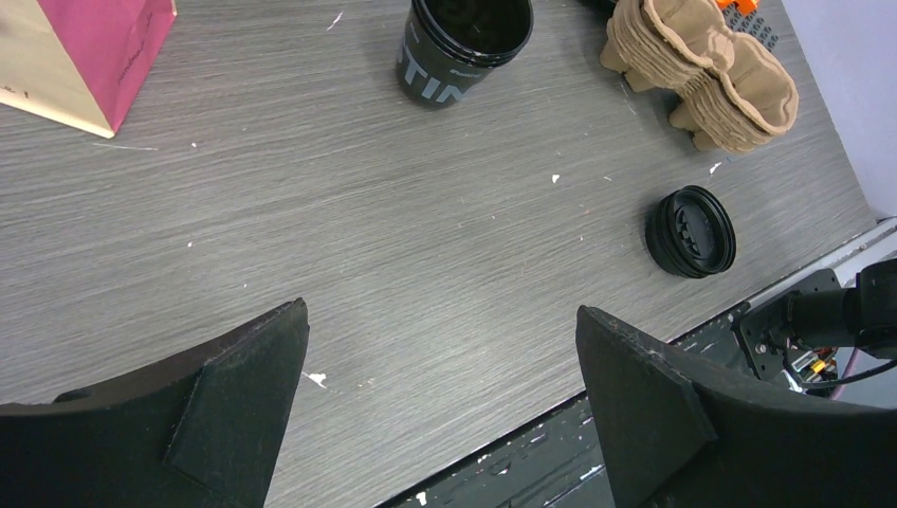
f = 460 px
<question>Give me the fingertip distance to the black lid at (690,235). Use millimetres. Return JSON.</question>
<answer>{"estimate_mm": 403}</answer>
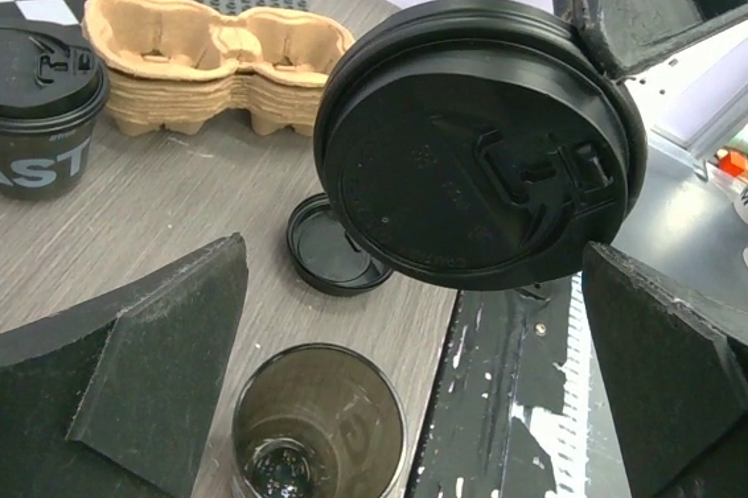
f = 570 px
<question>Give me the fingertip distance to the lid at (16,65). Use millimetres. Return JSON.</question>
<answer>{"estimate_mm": 314}</answer>
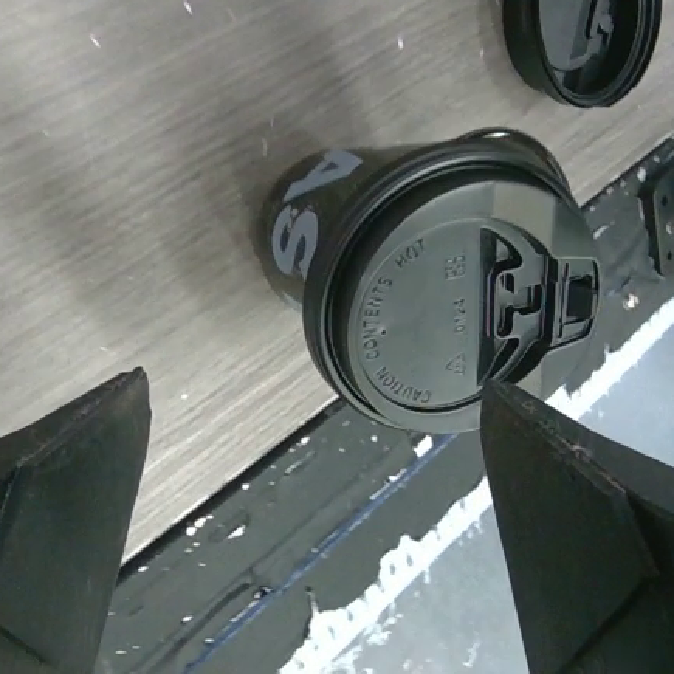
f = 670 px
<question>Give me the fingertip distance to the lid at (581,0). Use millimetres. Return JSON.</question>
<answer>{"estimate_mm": 266}</answer>
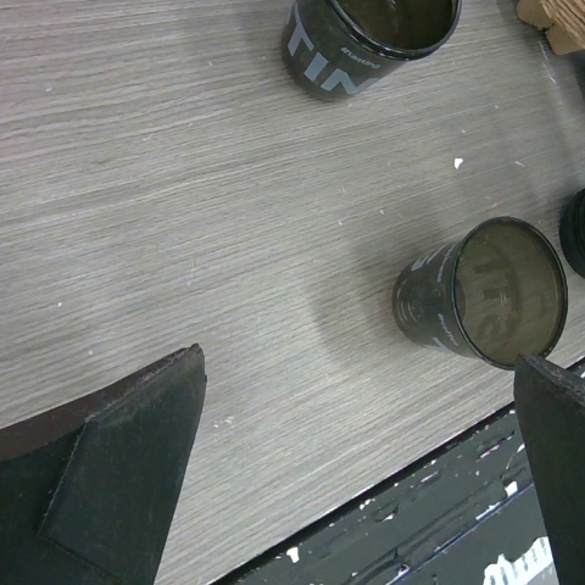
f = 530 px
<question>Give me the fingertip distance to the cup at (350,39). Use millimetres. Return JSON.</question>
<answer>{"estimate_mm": 197}</answer>
